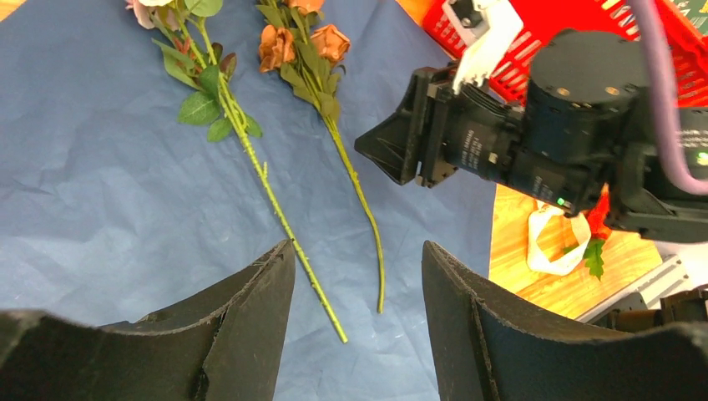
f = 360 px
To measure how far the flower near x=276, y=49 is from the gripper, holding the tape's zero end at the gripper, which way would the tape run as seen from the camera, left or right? left
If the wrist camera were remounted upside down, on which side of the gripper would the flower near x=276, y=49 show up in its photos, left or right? right
